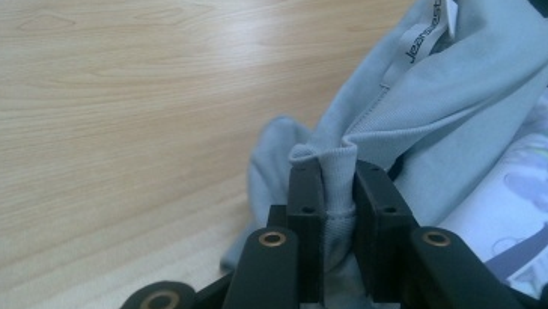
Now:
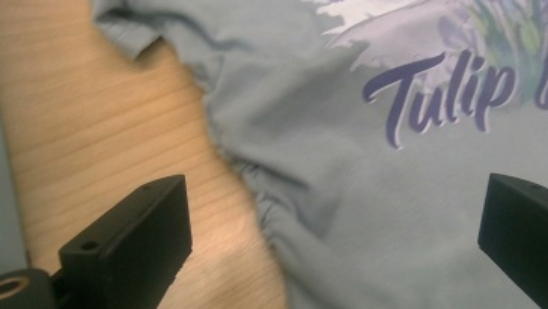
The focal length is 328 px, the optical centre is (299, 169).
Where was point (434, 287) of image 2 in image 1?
out of view
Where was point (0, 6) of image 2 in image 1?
out of view
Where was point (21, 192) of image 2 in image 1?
out of view
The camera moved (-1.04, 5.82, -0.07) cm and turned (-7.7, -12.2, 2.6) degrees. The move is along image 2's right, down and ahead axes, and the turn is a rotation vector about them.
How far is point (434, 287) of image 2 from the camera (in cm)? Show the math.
In image 1: out of view, so can't triangulate
Depth ≈ 12.3 cm
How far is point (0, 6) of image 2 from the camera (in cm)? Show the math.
In image 1: out of view, so can't triangulate
Depth ≈ 18.8 cm
